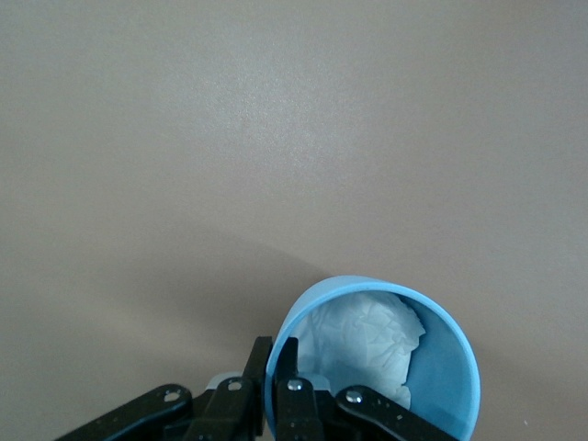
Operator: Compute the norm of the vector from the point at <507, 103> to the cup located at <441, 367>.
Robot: 178 mm
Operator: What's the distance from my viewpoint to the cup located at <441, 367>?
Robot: 161 mm
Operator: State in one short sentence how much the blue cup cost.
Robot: I can't tell the cup's price from a photo.
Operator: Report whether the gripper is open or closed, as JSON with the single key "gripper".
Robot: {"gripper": "closed"}
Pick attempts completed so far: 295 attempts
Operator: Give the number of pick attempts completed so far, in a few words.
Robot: 295 attempts
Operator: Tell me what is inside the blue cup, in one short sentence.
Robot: A crumpled white, tissue-like material is inside the blue cup.
